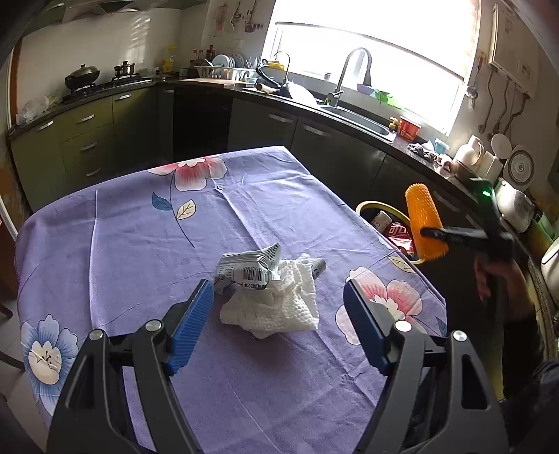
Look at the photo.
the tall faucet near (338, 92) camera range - 100 centimetres
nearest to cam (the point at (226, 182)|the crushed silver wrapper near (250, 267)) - the crushed silver wrapper near (250, 267)
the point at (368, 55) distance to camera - 74 centimetres
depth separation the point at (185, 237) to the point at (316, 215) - 10 centimetres
